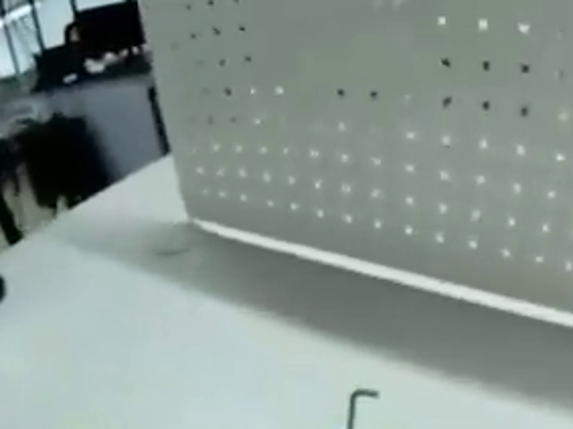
1. How far are the surface at column 345, row 387 and the surface at column 237, row 316 from each other?
10.8 centimetres
2. Depth to the surface at column 345, row 387, please.
25.5 centimetres
3. How far back from the lens is the surface at column 266, row 253?
39.9 centimetres
4. How far would I have to move to get from the surface at column 493, row 310 to the surface at column 65, row 7 in a straight line?
571.8 centimetres
